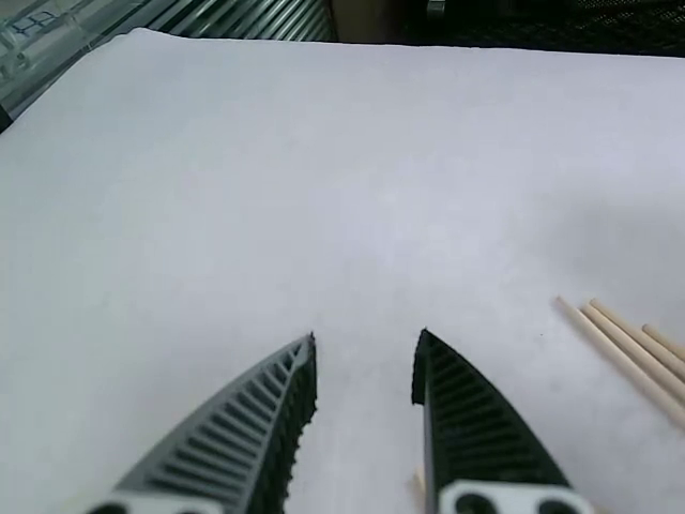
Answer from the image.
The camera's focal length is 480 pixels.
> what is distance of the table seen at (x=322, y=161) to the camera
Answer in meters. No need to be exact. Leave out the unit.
0.36
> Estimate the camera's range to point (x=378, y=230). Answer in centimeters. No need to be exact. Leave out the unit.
31
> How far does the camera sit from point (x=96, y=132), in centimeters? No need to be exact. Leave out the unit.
43
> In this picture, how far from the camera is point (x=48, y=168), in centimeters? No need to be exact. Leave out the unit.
41
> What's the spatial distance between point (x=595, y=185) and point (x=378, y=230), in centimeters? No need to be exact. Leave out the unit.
14
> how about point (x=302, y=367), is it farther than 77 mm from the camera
yes
